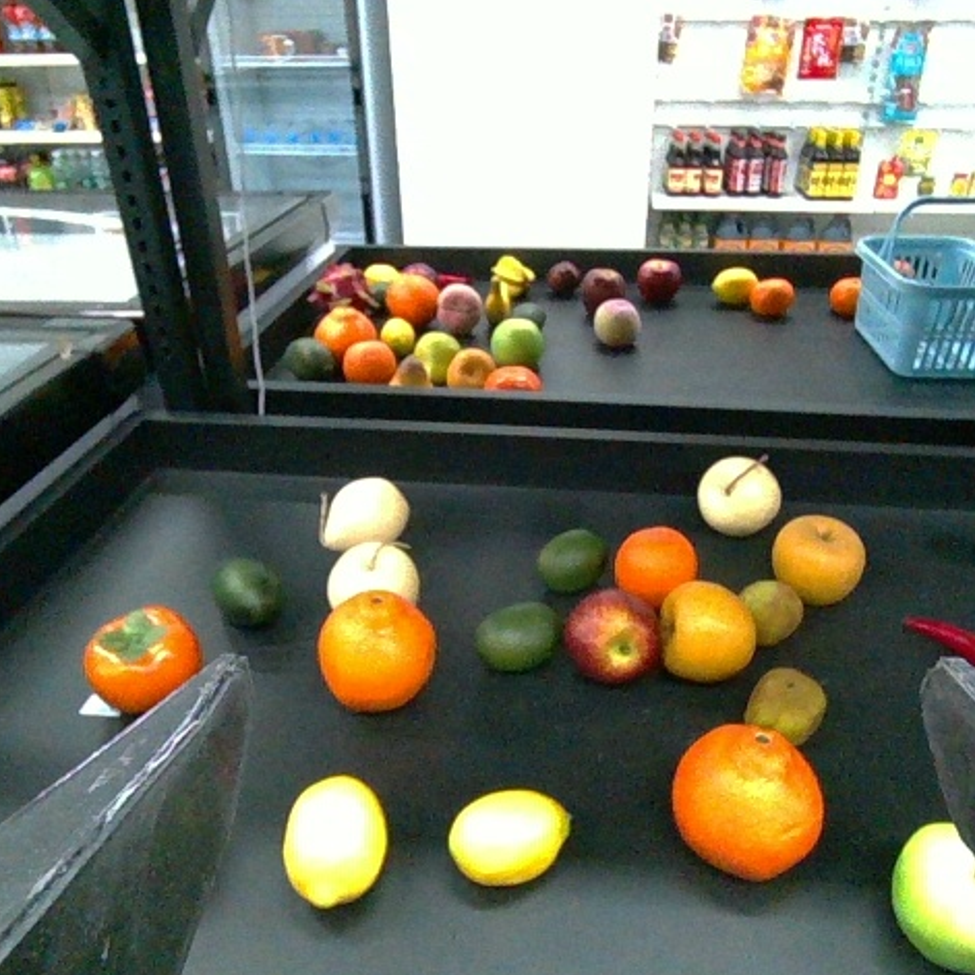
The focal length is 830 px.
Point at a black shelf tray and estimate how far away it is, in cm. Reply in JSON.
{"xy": [40, 702], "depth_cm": 71.0}
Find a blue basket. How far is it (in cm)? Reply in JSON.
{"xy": [942, 305], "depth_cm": 122.8}
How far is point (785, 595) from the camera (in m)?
0.760
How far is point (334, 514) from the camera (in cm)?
90.1
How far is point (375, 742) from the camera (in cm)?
66.8
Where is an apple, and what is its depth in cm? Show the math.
Pixel: (611, 636)
Opposite edges: (612, 588), (612, 684)
Size in pixels = 684 − 588 = 96 px
Physical size ≈ 8.3 cm
Depth = focal length × physical size / size in pixels = 830 × 8.3 / 96 = 71.8 cm
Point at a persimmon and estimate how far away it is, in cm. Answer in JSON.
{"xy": [137, 655], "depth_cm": 67.0}
